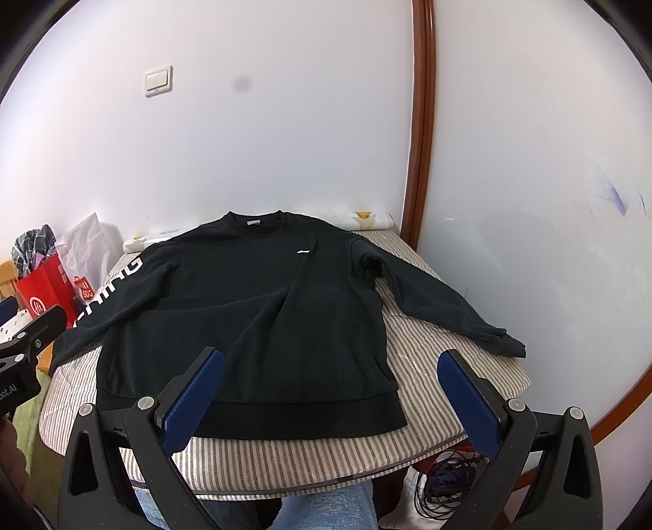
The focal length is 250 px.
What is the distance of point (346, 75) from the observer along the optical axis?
0.51 metres

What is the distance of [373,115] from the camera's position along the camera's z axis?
0.60 m

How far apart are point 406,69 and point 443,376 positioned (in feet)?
2.62

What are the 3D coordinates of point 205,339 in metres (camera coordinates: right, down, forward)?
(-0.192, 0.094, 0.342)

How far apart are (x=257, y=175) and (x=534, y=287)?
0.73 meters

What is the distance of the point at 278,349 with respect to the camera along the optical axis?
1.120ft

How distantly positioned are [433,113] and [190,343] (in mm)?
815

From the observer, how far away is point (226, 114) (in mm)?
508

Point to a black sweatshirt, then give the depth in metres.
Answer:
[245, 318], 0.380 metres

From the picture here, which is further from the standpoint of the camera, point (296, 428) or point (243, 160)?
point (243, 160)

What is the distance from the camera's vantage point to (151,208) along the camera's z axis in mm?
585

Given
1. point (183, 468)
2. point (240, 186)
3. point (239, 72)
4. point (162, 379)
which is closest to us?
point (183, 468)

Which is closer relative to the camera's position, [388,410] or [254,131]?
[388,410]

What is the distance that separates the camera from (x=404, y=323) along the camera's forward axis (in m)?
0.42

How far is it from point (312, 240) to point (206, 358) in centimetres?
56.2

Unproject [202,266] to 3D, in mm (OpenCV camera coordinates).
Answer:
(-296, -28, 523)

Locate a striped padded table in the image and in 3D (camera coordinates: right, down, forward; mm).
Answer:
(417, 370), at (129, 137, 340)

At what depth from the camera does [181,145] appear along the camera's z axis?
51.7cm

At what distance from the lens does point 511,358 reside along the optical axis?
1.121 ft
